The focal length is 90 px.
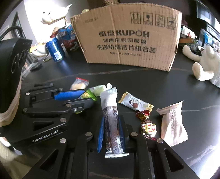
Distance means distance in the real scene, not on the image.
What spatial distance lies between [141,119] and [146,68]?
129mm

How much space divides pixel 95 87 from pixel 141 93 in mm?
90

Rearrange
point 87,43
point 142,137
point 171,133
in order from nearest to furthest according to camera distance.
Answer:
point 142,137, point 171,133, point 87,43

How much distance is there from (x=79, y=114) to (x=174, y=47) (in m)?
0.226

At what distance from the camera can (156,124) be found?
0.374 feet

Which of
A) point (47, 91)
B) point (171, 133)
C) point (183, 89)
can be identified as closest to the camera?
point (171, 133)

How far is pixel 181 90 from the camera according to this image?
5.50 inches

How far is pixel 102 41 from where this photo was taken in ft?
0.563

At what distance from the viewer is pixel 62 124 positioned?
7.4 centimetres

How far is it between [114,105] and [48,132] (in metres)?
0.094

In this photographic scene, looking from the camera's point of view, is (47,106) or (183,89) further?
(183,89)

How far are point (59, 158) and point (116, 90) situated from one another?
0.120 metres

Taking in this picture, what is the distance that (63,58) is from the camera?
330 mm

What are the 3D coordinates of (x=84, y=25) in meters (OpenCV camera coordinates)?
(-0.056, -0.141, 0.146)

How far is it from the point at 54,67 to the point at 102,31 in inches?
10.56

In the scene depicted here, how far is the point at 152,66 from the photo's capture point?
7.22 inches

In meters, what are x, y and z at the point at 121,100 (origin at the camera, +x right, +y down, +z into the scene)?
(0.020, 0.019, 0.147)

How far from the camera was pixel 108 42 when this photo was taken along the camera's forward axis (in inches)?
6.74

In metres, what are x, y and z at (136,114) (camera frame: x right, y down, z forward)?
(0.042, 0.039, 0.126)

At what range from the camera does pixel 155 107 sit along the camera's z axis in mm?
132

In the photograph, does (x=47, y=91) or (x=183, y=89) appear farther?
(x=183, y=89)

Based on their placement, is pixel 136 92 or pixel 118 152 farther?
pixel 136 92

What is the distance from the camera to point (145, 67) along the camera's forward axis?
0.194m
